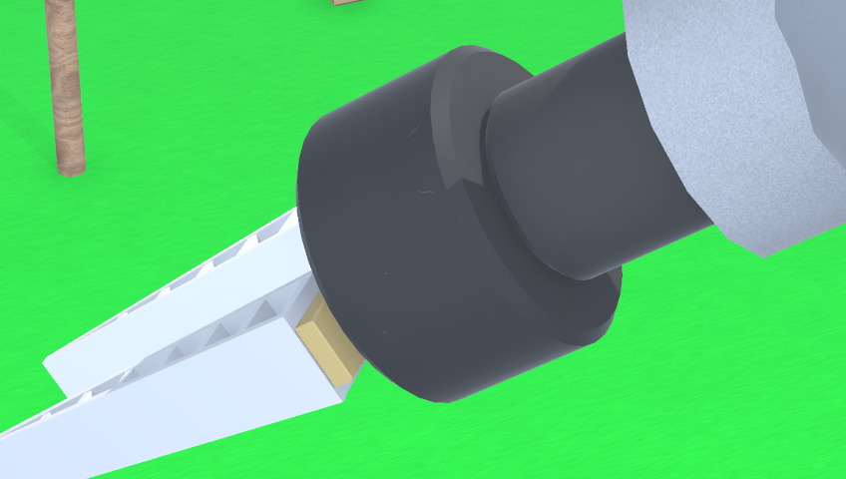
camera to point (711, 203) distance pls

56.2 cm

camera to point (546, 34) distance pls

264.7 cm

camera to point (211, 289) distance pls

68.8 cm

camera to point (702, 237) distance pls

231.0 cm

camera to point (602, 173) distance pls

58.0 cm

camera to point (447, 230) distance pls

58.3 cm

